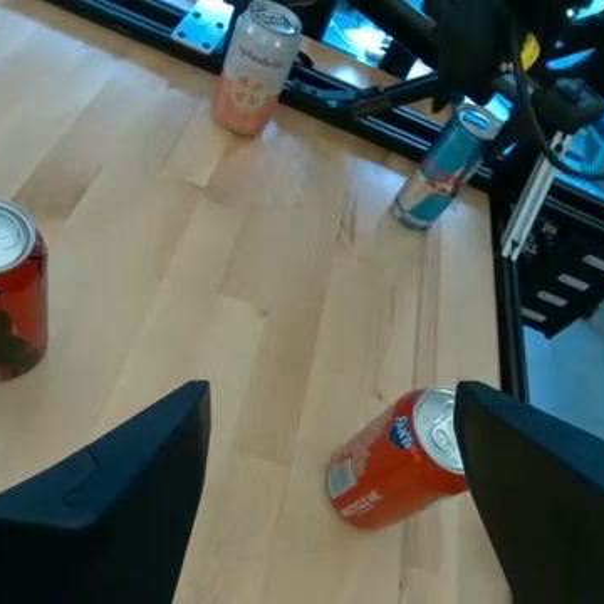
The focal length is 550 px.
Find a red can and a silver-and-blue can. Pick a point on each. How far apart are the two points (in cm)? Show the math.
Red can: pixel (395, 472), depth ≈ 32.2 cm
Silver-and-blue can: pixel (450, 165), depth ≈ 53.5 cm
Difference in the image plane ≈ 25.8 cm
Depth difference = 53.5 - 32.2 = 21.3 cm
Distance = √(difference in the image plane² + depth difference²) = √(25.8² + 21.3²) = 33.5 cm
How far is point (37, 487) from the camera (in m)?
0.064
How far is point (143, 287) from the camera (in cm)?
44.9
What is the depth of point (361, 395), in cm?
46.2
